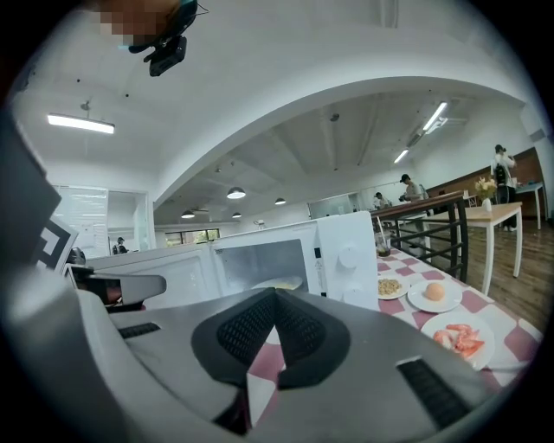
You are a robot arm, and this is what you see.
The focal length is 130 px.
Is point (331, 309) less than 0.11 metres away from where the picture was taken? Format: JSON

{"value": true}

Is point (225, 189) less than 1.8 metres away from where the picture was taken? Format: JSON

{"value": false}

Is point (298, 202) less than 10 metres away from where the picture was taken? Format: JSON

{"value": true}

Is point (281, 271) less than 1 metre away from where the picture was taken? Format: JSON

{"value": true}

Is point (360, 224) less than 0.3 metres away from where the picture was taken? Format: JSON

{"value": true}

Is point (373, 188) less than 2 metres away from where the picture was taken? Format: JSON

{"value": false}

